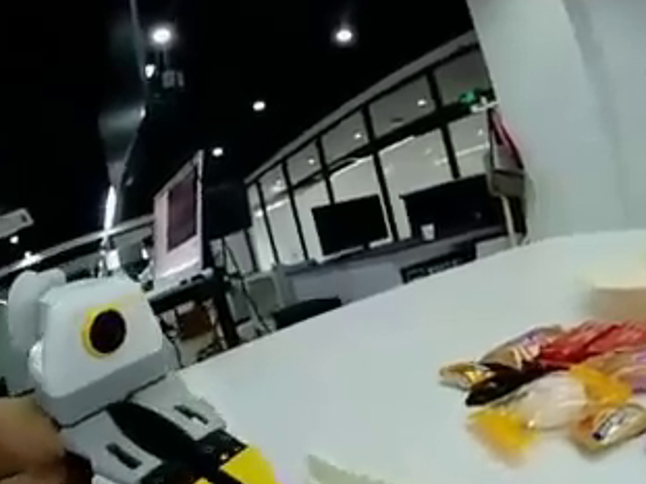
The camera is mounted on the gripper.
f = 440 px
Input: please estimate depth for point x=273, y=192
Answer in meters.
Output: 5.800 m.
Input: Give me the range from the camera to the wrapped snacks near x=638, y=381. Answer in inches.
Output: 7.0 in.
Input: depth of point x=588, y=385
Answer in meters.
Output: 0.182 m.
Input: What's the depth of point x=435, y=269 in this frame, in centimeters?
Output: 237.4 cm.
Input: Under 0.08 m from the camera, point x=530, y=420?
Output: No.
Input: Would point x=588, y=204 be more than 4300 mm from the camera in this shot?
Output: No.
